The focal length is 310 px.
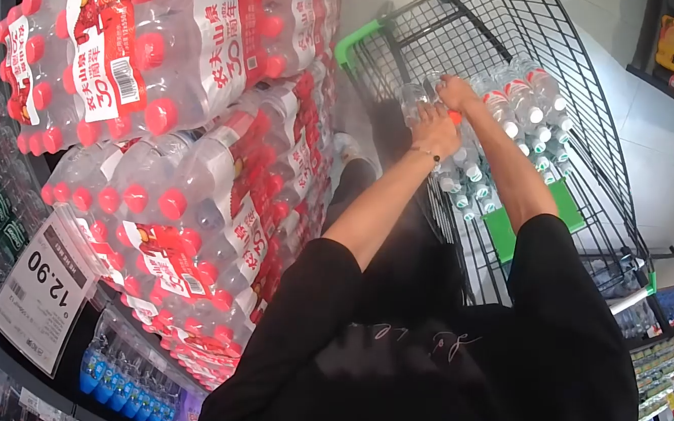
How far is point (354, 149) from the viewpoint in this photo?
1.23 m

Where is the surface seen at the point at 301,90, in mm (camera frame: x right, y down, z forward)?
(-75, -233, 579)

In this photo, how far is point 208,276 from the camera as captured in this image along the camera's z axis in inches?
14.97

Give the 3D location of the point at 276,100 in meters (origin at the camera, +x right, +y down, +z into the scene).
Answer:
(-0.109, -0.188, 0.509)

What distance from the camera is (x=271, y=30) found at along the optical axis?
1.202ft

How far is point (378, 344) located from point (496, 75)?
0.69m

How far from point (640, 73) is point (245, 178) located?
1.54m

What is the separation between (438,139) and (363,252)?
24.3 centimetres

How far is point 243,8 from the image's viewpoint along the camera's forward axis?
28.7cm

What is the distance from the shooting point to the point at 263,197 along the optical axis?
49.3 centimetres

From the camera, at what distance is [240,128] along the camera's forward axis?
1.302 feet

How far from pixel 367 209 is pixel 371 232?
3.0cm

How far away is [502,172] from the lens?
0.41 meters

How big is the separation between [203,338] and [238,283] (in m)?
0.14

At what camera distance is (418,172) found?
1.461 ft

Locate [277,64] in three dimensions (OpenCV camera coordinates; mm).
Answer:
(-92, -209, 412)

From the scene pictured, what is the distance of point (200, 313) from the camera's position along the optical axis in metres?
0.47
